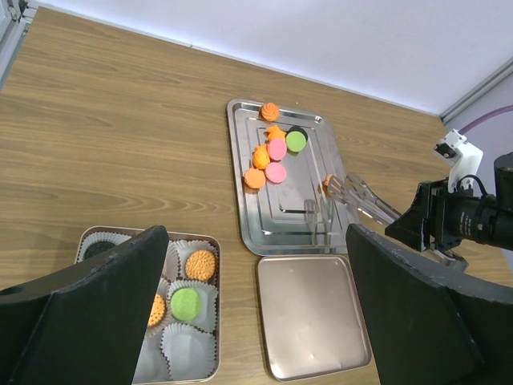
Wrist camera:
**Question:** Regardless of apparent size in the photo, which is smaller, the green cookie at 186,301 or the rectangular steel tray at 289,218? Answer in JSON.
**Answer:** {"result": "green cookie"}

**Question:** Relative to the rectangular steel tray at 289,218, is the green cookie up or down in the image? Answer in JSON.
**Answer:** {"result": "down"}

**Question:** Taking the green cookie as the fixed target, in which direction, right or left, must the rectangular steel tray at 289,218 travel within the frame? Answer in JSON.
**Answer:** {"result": "left"}

